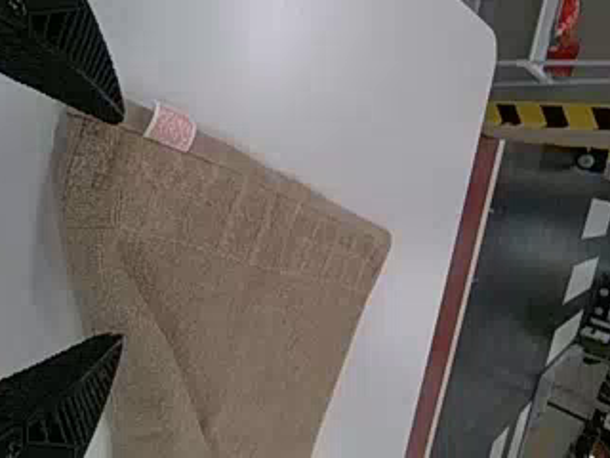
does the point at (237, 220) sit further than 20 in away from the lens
nope

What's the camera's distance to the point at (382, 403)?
approx. 20.9 in

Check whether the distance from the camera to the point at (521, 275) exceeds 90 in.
yep

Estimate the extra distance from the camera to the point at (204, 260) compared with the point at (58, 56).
approx. 6.2 in

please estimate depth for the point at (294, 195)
approx. 12.9 in

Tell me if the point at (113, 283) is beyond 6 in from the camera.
yep

